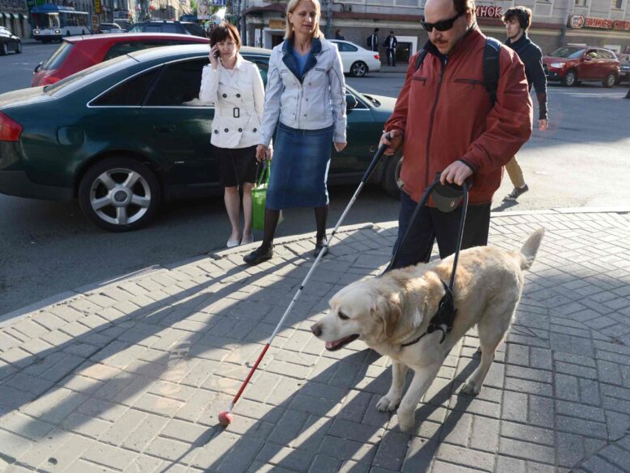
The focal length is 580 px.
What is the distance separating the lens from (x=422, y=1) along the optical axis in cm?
3780

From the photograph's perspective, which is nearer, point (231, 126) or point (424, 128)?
point (424, 128)

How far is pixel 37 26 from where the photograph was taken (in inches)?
2512

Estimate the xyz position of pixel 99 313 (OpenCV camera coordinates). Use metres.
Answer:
(-1.54, 0.55, 4.18)

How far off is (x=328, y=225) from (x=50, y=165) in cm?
283

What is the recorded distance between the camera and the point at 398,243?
3.48 meters

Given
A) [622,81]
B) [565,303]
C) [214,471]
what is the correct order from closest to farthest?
[214,471] → [565,303] → [622,81]

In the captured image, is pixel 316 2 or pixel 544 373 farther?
pixel 316 2

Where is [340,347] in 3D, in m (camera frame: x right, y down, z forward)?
(0.12, 0.53, 2.79)

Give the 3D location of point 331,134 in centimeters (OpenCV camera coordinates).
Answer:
(14, -88, 501)

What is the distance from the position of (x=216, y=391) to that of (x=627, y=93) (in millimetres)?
24874

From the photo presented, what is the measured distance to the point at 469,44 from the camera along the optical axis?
306 cm

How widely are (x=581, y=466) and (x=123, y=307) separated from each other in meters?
3.12

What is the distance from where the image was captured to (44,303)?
4302mm

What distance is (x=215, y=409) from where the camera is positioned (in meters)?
3.20

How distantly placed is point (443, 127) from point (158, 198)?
3718mm

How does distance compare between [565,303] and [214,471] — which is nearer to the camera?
[214,471]

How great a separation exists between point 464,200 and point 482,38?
0.88 meters

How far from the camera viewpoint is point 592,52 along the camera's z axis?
2786 cm

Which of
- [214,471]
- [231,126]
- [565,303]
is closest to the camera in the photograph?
[214,471]

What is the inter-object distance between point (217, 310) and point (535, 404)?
87.9 inches

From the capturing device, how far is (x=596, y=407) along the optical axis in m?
3.23

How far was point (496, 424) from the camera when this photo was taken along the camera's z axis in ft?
10.2
